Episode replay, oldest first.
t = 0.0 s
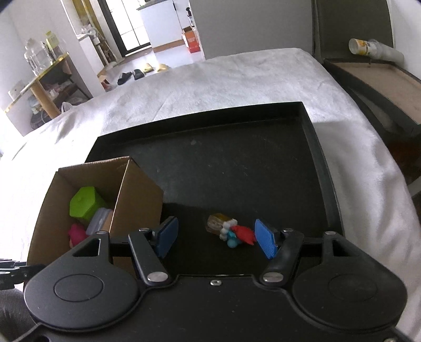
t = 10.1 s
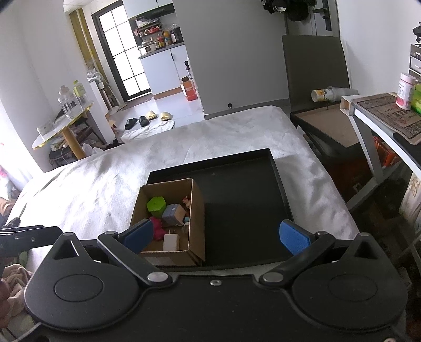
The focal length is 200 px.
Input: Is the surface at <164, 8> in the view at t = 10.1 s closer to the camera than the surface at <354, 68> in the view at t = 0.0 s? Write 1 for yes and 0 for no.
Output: 0
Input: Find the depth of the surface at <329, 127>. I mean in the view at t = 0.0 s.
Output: Around 285 mm.
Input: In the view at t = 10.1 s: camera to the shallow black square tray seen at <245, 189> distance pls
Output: Around 548 mm.
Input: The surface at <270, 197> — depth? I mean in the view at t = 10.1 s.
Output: Around 510 mm.
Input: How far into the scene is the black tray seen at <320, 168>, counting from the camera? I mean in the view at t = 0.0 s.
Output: Around 239 mm.
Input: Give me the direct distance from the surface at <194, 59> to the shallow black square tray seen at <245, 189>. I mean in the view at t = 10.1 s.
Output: Around 1427 mm.
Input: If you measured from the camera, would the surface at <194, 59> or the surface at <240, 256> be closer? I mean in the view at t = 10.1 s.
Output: The surface at <240, 256>.
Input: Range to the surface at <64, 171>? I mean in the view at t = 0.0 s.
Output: Around 223 mm.
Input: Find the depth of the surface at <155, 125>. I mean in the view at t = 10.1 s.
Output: Around 2090 mm.
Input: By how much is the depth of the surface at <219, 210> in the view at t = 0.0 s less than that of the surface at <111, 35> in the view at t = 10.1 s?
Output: 2141 mm.
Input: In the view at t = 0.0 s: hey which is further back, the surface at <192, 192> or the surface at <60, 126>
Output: The surface at <60, 126>.
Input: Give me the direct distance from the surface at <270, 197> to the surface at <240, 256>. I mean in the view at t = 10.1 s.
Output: Around 183 mm.
